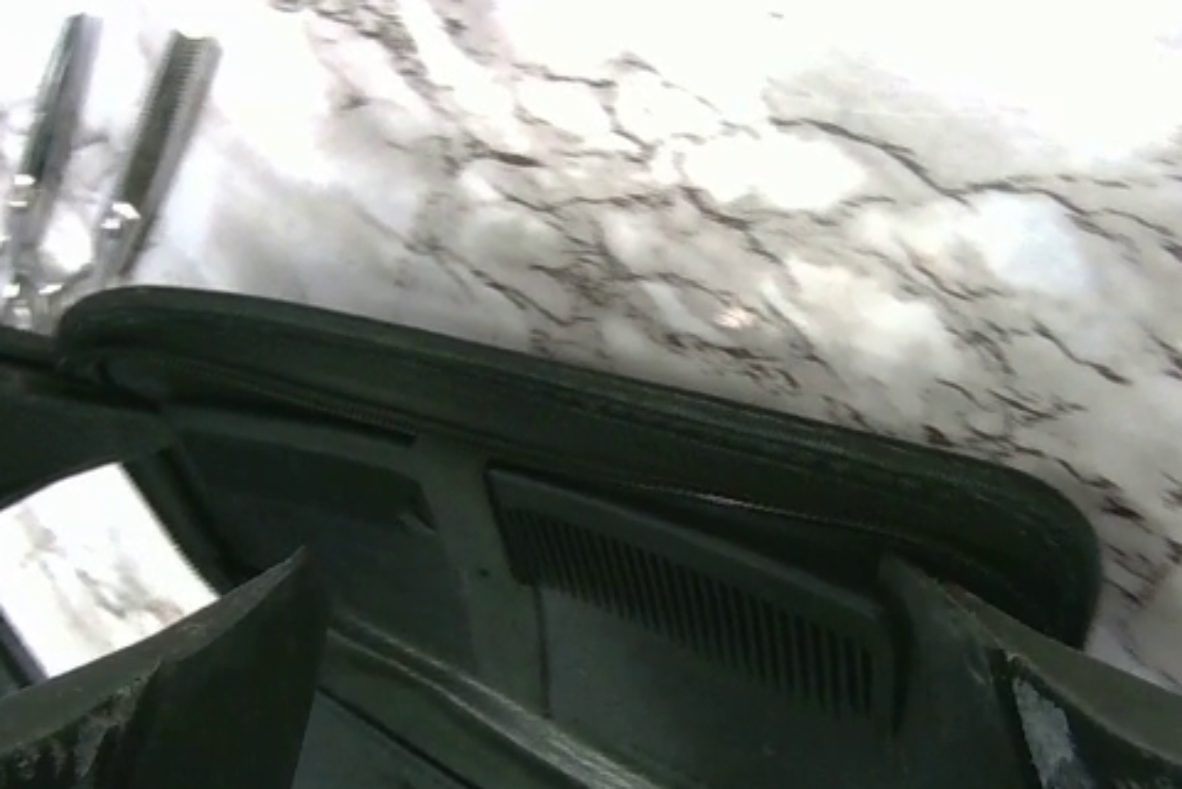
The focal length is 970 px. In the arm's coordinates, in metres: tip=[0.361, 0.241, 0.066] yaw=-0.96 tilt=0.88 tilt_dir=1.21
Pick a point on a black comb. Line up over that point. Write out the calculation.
Black comb: at (694, 598)
Where the gripper would land: (672, 549)
Error right in the picture ≈ 0.000 m
Error up in the picture ≈ -0.010 m
Picture right, in the arm's axes = (cos(yaw), sin(yaw)) = (cos(-0.96), sin(-0.96)) = (0.574, -0.819)
Picture up, in the arm's axes = (-sin(yaw), cos(yaw)) = (0.819, 0.574)
Move = error right · picture right + error up · picture up = 0.000 · (0.574, -0.819) + (-0.010) · (0.819, 0.574) = (-0.008, -0.006) m
New position = tip + move = (0.361, 0.241) + (-0.008, -0.006) = (0.353, 0.235) m
Length of the move = √((-0.008)² + (-0.006)²) = 0.010 m
Already lined up (within 0.02 m)? 0.010 < 0.02, so yes
